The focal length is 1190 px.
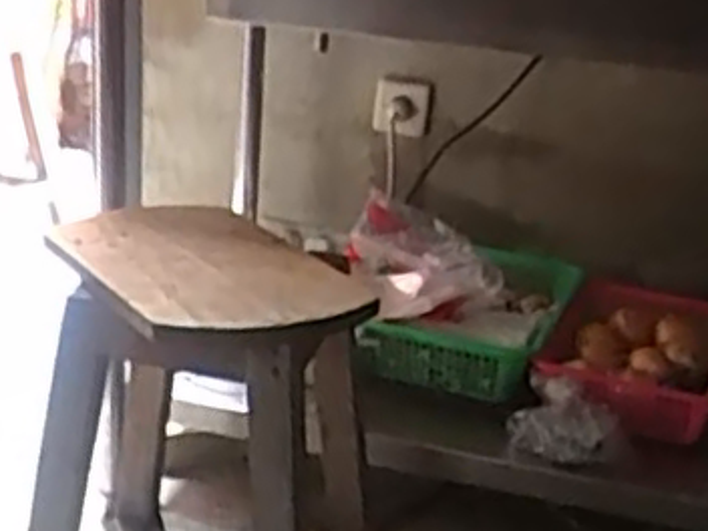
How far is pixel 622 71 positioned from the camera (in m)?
1.638

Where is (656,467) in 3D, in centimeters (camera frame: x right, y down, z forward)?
(32.1, 21.5, 127.0)

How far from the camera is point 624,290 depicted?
1.608 meters

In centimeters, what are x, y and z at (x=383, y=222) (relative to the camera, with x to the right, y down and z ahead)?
(3.7, -5.4, 156.8)

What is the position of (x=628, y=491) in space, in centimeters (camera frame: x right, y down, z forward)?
(28.6, 23.6, 124.4)

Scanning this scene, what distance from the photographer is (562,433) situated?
1318mm

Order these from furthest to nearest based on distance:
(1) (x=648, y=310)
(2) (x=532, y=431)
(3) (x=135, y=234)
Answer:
(1) (x=648, y=310) → (2) (x=532, y=431) → (3) (x=135, y=234)

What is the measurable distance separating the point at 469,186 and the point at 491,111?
106 millimetres

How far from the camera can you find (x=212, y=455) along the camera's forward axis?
1579mm

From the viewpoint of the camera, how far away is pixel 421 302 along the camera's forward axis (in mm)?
1433

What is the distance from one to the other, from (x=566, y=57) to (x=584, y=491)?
2.213ft

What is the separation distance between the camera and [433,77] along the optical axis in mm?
1728

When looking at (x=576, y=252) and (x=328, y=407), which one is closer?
(x=328, y=407)

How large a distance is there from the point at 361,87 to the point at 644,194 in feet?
1.433

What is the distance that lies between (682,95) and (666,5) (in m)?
0.118

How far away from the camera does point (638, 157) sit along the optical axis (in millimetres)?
1627

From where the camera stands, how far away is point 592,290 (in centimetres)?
163.2

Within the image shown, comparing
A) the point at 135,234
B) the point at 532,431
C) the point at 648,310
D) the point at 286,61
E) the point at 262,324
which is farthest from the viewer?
the point at 286,61

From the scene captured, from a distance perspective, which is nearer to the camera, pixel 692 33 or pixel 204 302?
pixel 204 302

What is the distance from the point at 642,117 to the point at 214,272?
2.811 feet

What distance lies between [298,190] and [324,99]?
0.468 feet

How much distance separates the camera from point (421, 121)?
175.2 centimetres

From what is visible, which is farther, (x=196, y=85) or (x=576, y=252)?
(x=196, y=85)
